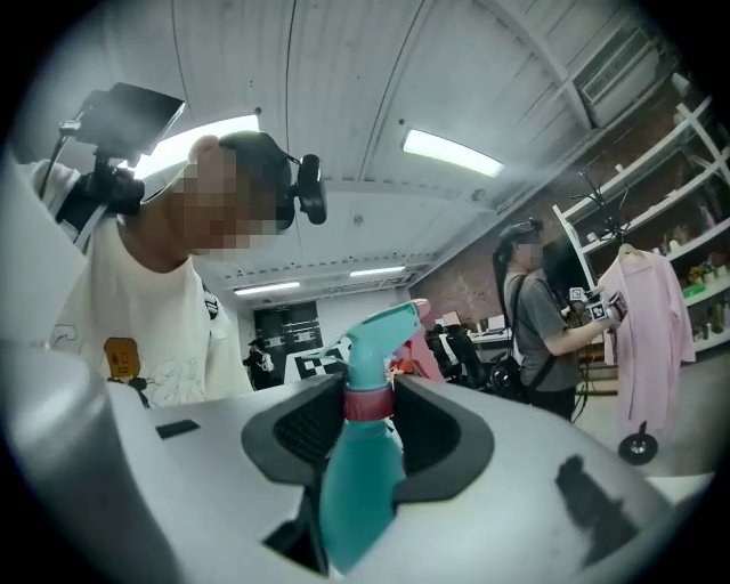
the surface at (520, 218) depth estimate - 7.1 feet
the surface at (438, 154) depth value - 4.2 feet
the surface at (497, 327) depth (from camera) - 8.6 feet
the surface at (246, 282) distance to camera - 10.2 feet
